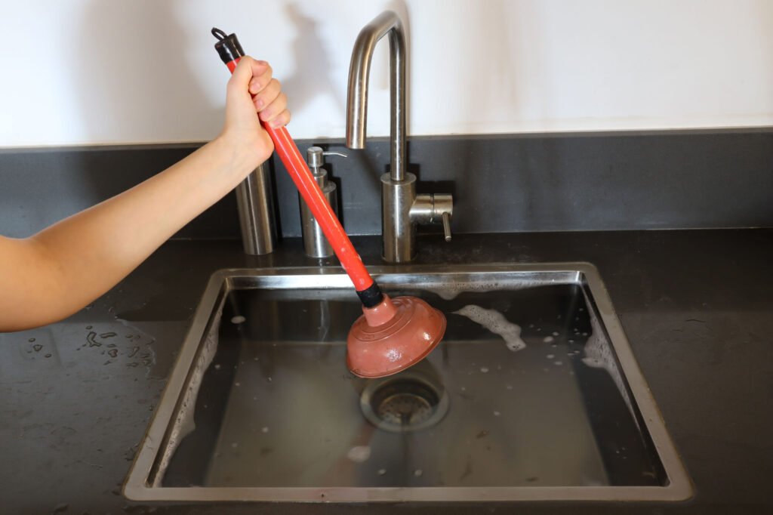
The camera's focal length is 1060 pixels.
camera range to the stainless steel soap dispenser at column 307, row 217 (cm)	144.5
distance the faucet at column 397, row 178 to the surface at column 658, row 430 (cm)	46.8
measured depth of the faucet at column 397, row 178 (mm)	1394
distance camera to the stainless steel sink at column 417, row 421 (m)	1.283
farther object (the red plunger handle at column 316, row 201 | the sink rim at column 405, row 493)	red plunger handle
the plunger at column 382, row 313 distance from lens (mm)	1319
